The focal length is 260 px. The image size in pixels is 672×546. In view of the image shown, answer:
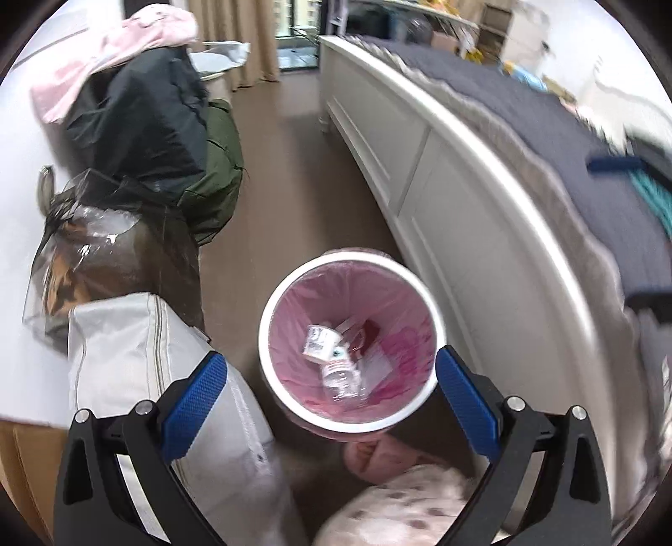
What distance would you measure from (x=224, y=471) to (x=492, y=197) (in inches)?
17.65

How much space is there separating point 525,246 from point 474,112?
0.202 metres

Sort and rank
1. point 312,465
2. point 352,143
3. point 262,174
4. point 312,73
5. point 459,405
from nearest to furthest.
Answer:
point 459,405
point 312,465
point 352,143
point 262,174
point 312,73

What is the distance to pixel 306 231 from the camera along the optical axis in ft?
2.501

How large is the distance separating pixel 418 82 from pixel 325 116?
739 mm

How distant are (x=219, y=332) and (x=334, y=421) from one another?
429 mm

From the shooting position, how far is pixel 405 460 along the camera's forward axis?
0.435 m

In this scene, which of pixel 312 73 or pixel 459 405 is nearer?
pixel 459 405

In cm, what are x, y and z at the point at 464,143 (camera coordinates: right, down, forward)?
(17.4, -18.5, 27.5)

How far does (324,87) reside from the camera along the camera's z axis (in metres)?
0.857

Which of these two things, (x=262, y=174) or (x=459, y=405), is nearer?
(x=459, y=405)

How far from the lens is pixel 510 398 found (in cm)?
6.5

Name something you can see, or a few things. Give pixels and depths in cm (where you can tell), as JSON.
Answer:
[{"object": "plastic-wrapped brown bag", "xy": [105, 261]}, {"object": "white trash bin", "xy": [265, 331], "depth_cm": 33.7}, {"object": "clear plastic bottle", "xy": [340, 378]}, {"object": "grey storage bag", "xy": [139, 348], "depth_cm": 19.3}, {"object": "paper cup", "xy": [318, 342], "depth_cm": 45.7}]

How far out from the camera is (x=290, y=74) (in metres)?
1.528

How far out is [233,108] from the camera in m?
1.178

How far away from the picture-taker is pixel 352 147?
2.461ft

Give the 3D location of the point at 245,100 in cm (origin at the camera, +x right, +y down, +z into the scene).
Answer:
(-54.2, -112.0, 124.0)

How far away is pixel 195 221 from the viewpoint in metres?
0.639
